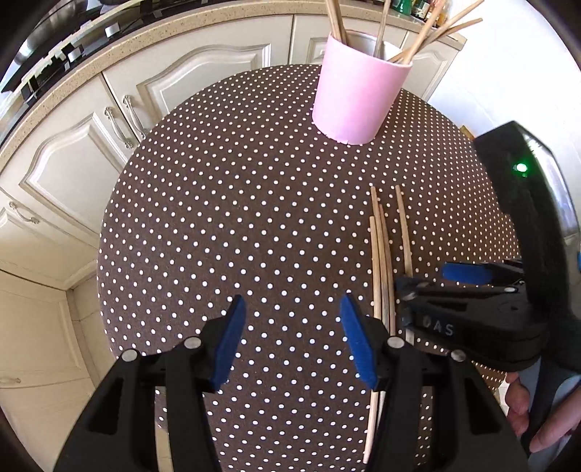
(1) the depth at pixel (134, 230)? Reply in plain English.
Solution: Roughly 17 centimeters.
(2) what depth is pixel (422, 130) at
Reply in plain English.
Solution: 25 centimeters or so.
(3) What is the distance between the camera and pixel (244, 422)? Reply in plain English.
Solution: Close to 13 centimeters.
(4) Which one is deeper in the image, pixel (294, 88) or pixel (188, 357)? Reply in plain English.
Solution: Pixel (294, 88), I'd say.
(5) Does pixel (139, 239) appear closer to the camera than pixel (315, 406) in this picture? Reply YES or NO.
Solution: NO.
